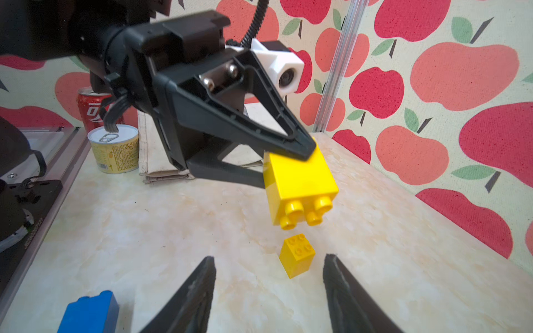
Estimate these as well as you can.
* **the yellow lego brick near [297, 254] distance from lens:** 241 mm
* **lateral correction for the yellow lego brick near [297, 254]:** right
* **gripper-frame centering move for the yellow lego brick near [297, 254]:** right 37 mm; down 121 mm
